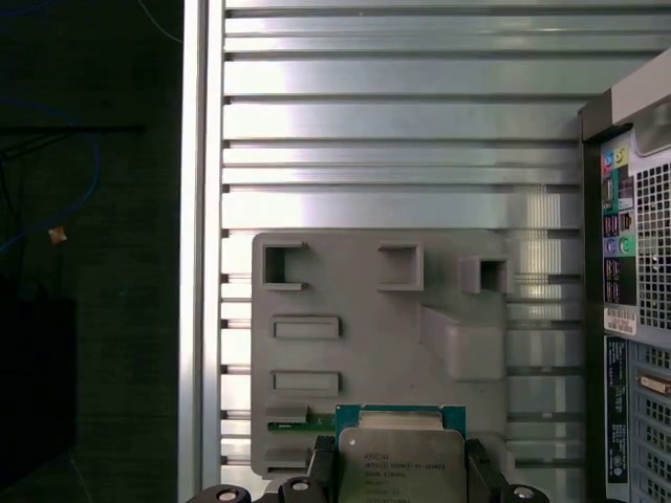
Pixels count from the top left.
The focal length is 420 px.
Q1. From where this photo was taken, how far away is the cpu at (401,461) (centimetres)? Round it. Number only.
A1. 12

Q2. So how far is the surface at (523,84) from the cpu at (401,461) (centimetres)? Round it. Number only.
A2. 35

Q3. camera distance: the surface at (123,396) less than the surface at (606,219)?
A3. no

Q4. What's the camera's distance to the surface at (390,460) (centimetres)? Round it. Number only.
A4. 12

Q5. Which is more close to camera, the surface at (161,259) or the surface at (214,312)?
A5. surface at (214,312)

